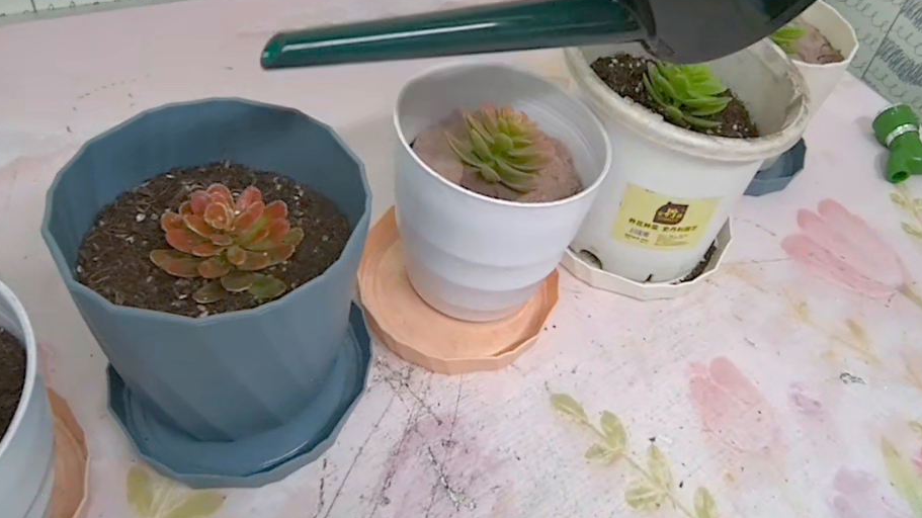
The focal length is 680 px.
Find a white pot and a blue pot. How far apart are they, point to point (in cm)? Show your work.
White pot: at (486, 248), depth: about 37.4 cm
Blue pot: at (230, 374), depth: about 29.7 cm
Offset across the image: about 11.6 cm
Depth offset = 37.4 - 29.7 = 7.7 cm
Total distance = sqrt(offset across the image^2 + depth offset^2) = sqrt(11.6^2 + 7.7^2) = 13.9 cm
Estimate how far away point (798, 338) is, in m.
0.50
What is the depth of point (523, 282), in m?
0.41
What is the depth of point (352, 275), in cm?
32.2
